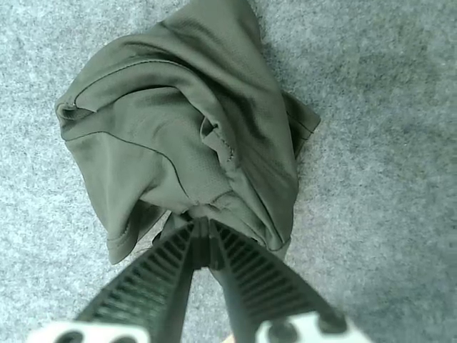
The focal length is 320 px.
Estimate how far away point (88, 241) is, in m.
0.26
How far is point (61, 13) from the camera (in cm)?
22.5
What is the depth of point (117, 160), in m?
0.20
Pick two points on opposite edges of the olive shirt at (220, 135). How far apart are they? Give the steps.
True span ≈ 17.0 cm
Edge pixels: (86, 188), (303, 103)
Apparent span = √((303 − 86)² + (188 − 103)²) = 233 px
